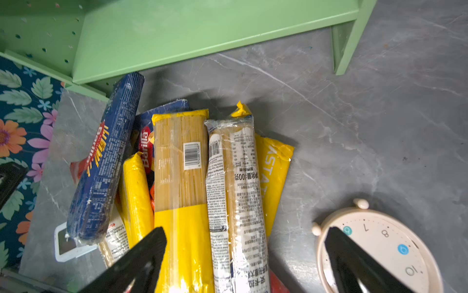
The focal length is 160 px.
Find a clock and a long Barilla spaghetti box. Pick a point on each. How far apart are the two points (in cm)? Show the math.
Clock: at (392, 244), depth ≈ 19.6 cm
Long Barilla spaghetti box: at (95, 193), depth ≈ 24.1 cm
Difference in the image plane ≈ 39.9 cm
Depth difference = 24.1 − 19.6 = 4.5 cm
Distance = √(difference in the image plane² + depth difference²) = √(39.9² + 4.5²) = 40.2 cm
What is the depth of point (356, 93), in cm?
26.9
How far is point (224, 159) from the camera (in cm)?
23.1
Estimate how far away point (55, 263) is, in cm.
41.1
